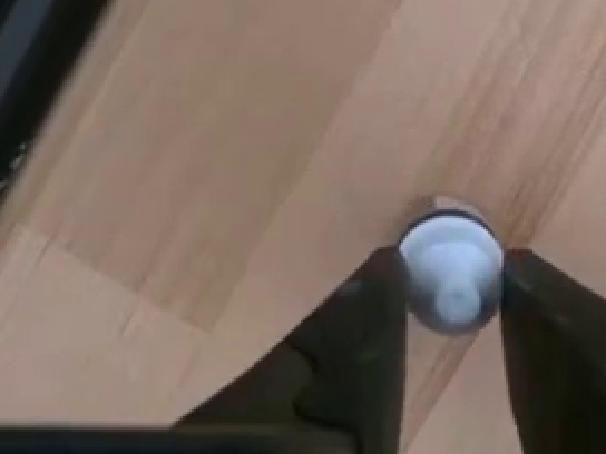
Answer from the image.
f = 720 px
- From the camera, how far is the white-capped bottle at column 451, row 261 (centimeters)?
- 10.4 cm.
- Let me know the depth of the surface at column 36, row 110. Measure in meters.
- Looks like 0.141 m.
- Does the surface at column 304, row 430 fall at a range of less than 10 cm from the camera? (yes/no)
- yes
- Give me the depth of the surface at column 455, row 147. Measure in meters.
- 0.131 m.
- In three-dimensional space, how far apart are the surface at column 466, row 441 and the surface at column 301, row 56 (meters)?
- Best guess: 0.079 m.
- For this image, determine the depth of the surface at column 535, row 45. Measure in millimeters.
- The depth is 127 mm.
